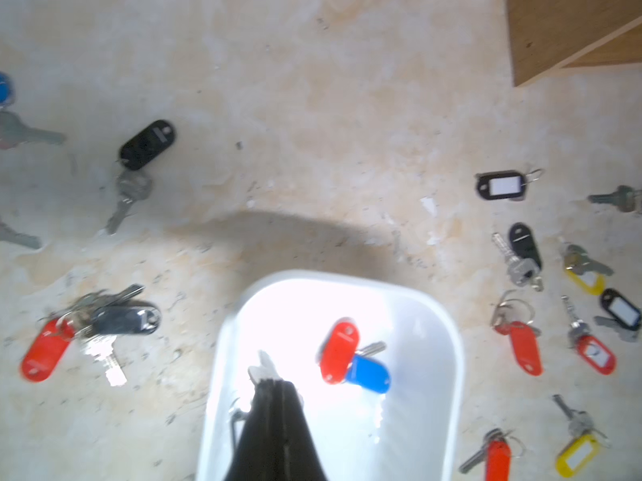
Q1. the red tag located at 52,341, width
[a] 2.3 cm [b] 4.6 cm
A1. a

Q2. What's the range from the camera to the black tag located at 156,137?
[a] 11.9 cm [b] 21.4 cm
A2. b

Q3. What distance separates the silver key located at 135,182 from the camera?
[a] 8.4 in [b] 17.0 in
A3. a

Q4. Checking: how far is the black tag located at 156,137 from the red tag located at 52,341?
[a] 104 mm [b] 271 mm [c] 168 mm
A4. c

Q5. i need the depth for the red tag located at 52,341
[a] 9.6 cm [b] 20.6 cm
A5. b

